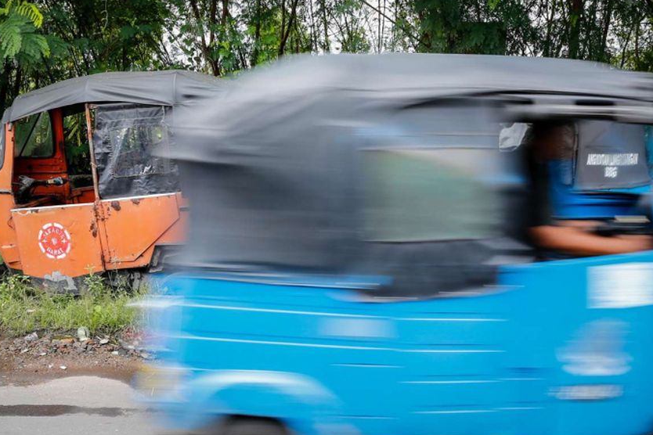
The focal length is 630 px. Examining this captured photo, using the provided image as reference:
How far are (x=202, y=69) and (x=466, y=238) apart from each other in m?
7.22

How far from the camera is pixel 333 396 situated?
9.57ft

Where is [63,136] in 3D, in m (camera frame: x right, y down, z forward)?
(-3.26, -1.00, 7.91)

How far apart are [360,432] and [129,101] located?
447 cm

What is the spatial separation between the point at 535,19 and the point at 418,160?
6164 mm

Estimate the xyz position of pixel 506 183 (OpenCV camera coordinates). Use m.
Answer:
(0.83, -0.16, 2.92)

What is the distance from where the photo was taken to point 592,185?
377cm

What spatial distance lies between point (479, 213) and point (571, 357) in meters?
0.83

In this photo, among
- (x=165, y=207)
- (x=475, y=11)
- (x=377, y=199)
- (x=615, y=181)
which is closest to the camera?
(x=377, y=199)

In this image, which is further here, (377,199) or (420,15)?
(420,15)

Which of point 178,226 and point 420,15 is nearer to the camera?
point 178,226

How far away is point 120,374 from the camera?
203 inches

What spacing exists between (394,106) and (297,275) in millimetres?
887

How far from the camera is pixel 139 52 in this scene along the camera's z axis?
911 centimetres

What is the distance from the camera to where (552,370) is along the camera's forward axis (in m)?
2.96

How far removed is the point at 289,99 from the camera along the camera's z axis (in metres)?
2.98

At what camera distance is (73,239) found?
6.30 metres

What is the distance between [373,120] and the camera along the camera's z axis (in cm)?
286

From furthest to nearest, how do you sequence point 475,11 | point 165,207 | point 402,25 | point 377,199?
point 402,25 > point 475,11 > point 165,207 > point 377,199

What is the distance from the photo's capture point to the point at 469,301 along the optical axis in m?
2.89

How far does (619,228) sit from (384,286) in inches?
68.2

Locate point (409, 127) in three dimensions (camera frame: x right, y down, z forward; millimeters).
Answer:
(375, -409, 2878)
